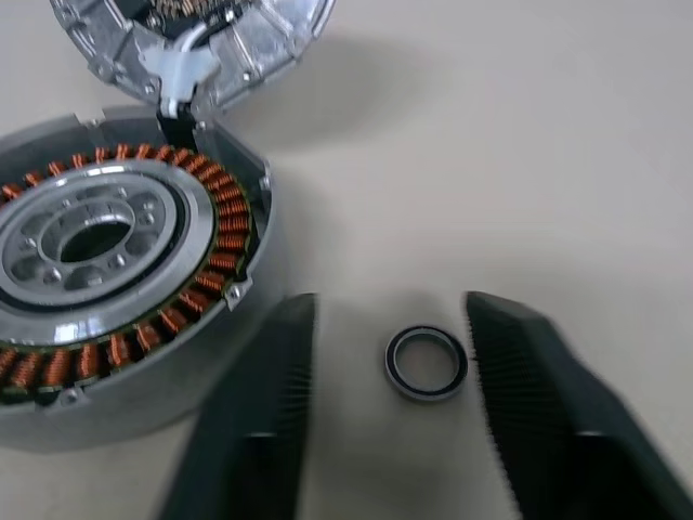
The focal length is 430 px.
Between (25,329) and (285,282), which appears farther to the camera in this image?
(285,282)

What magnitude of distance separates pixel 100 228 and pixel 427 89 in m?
0.142

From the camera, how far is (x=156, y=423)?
0.306 ft

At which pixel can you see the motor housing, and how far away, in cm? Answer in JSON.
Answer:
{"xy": [120, 272], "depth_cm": 9.6}

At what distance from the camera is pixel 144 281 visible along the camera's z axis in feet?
0.313

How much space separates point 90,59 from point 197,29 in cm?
3.5

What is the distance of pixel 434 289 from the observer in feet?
0.401

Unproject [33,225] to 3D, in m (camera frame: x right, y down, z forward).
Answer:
(-0.077, -0.009, 0.105)

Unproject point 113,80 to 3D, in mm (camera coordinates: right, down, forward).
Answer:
(-68, -54, 127)

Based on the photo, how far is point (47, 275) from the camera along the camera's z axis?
3.79 inches

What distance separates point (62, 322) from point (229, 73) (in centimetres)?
7.8

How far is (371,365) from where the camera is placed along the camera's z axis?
0.353 ft

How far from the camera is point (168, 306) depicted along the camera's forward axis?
0.092 meters

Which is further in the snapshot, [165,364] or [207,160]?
[207,160]

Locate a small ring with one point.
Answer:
[425, 363]

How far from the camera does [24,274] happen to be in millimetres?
96

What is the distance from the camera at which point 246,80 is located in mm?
121

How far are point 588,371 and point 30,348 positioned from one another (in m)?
0.106
